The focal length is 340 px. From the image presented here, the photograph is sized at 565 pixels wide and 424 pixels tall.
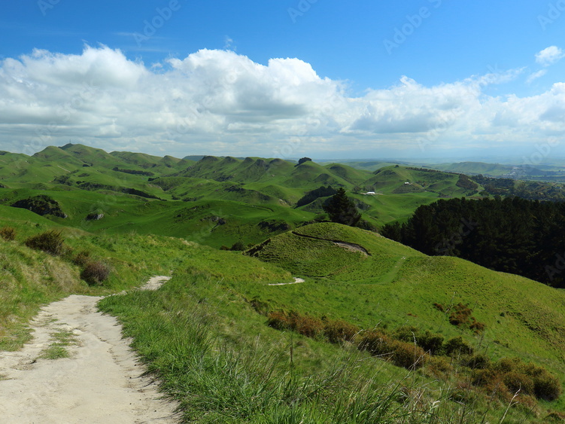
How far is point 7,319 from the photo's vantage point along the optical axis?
11225mm

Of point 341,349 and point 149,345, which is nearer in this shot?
point 341,349

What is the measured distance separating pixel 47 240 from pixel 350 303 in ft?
87.5

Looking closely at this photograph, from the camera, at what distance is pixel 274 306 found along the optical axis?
2620cm

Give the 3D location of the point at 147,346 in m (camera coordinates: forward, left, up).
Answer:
(9.23, 3.75, -3.73)

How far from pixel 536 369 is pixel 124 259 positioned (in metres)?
31.9

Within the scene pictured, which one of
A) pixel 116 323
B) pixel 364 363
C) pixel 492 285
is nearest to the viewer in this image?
pixel 364 363

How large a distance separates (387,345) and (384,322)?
11.1 metres

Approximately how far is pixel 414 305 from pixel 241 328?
95.7ft

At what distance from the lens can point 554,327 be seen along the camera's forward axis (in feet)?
137

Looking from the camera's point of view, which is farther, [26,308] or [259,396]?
[26,308]

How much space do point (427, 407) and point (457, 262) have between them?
5613 centimetres

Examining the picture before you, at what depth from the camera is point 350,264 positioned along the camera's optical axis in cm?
5549

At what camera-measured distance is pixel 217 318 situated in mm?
14636

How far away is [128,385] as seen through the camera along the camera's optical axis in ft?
23.4

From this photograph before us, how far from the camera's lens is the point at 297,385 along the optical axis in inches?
229

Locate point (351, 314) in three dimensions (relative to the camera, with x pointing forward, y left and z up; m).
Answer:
(30.92, -5.99, -9.07)

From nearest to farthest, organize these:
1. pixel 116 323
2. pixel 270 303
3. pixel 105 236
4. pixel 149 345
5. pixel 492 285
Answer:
pixel 149 345, pixel 116 323, pixel 270 303, pixel 105 236, pixel 492 285

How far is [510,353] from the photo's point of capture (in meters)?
31.2

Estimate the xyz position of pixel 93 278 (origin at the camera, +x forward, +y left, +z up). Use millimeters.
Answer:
(22214, 12802, -4512)

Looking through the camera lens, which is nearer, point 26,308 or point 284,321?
point 26,308

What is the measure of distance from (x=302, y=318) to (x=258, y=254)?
116 feet

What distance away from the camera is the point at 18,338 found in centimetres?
1002
